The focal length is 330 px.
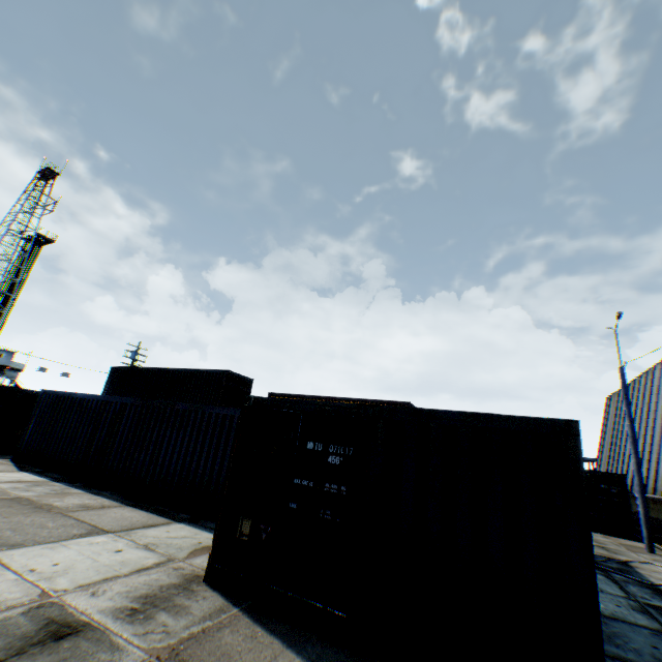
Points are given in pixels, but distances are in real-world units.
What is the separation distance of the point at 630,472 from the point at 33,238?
7220 centimetres

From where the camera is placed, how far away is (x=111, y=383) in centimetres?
2572

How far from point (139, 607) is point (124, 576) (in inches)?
41.7

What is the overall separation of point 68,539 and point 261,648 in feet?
15.8

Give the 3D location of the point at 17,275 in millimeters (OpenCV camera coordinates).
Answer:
(-45110, -7952, 47562)

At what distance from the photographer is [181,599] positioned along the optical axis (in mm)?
4691

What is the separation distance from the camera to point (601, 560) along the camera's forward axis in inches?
429

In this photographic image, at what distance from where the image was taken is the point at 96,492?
10273 mm

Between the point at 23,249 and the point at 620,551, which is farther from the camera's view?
the point at 23,249

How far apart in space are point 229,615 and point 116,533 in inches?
160

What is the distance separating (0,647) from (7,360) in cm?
5173

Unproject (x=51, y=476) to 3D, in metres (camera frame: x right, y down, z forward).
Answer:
(-9.95, 5.17, 11.77)

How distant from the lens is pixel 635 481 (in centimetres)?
1441

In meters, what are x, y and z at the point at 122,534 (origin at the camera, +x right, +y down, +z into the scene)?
(-4.39, 4.28, 6.96)

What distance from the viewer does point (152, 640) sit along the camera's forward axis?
372cm

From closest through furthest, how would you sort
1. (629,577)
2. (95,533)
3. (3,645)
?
1. (3,645)
2. (95,533)
3. (629,577)

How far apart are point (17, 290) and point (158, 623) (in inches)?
2258

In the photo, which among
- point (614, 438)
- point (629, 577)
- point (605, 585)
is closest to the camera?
point (605, 585)

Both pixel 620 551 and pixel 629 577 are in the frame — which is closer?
pixel 629 577

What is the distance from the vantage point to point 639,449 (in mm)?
24453

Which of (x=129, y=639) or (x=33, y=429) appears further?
(x=33, y=429)

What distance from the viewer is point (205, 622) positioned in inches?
166

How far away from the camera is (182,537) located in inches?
288
